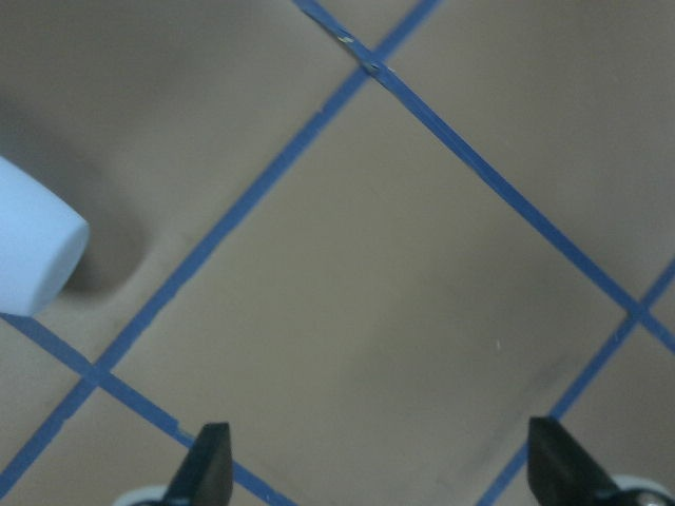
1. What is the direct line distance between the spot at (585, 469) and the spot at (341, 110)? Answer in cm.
22.9 centimeters
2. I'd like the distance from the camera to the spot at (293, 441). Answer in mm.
298 millimeters
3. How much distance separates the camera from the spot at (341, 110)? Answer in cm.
29.0 centimeters
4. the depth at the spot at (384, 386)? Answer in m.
0.305 meters
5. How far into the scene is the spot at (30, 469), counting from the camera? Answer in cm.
27.4 centimeters
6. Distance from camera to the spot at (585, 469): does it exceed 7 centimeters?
Yes
